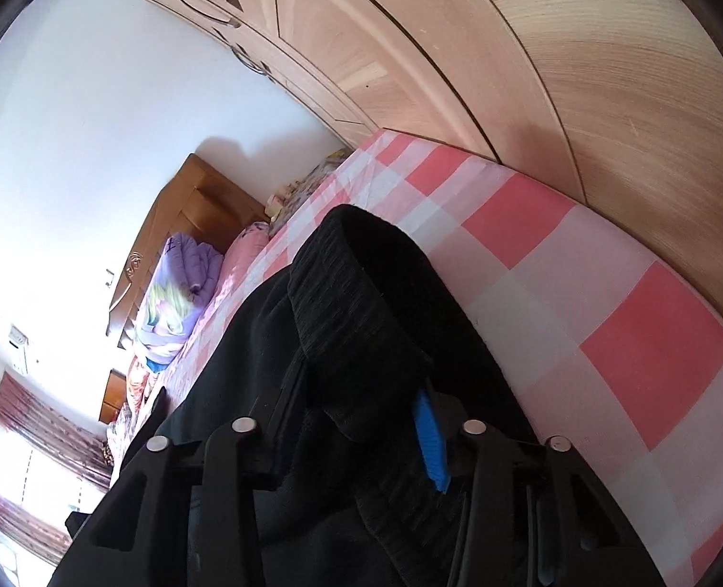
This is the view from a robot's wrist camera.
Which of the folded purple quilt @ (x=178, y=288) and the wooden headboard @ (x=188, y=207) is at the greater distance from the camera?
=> The wooden headboard.
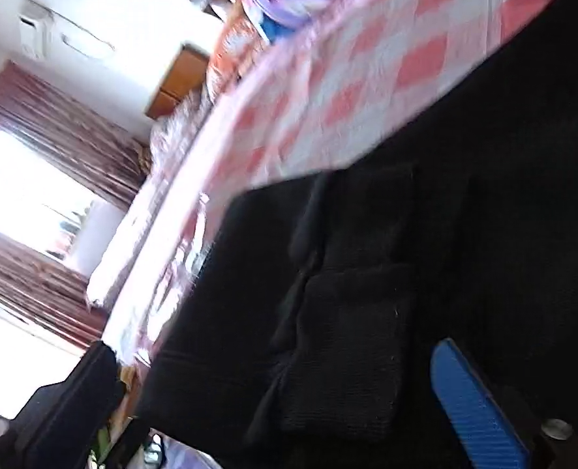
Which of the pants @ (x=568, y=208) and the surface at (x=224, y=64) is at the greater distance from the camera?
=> The surface at (x=224, y=64).
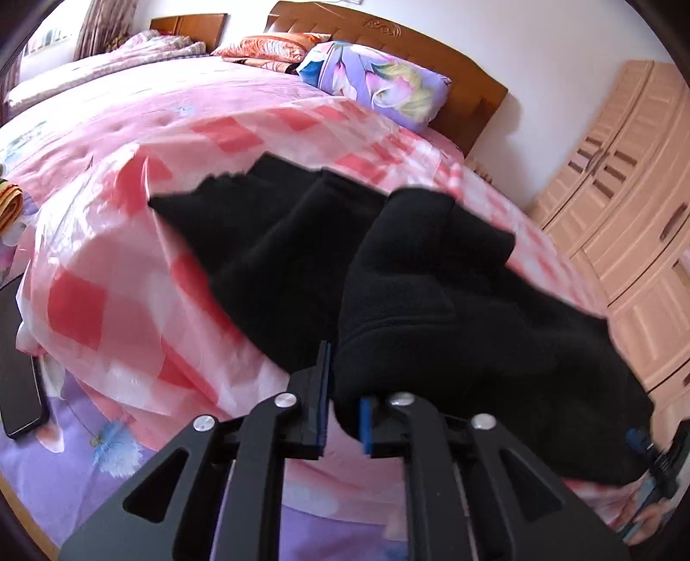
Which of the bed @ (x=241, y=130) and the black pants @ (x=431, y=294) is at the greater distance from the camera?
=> The bed.
